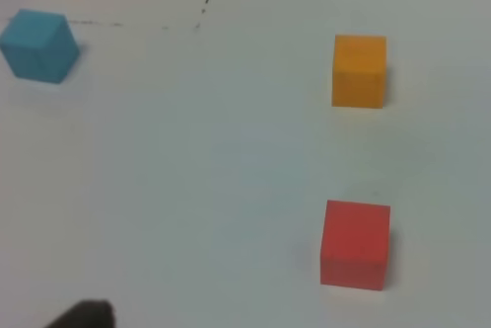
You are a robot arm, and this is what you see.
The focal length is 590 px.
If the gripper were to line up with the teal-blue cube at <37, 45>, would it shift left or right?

Left for the teal-blue cube at <37, 45>.

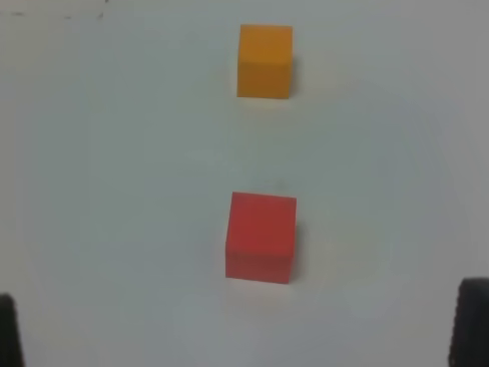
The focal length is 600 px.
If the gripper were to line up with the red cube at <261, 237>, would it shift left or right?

Right for the red cube at <261, 237>.

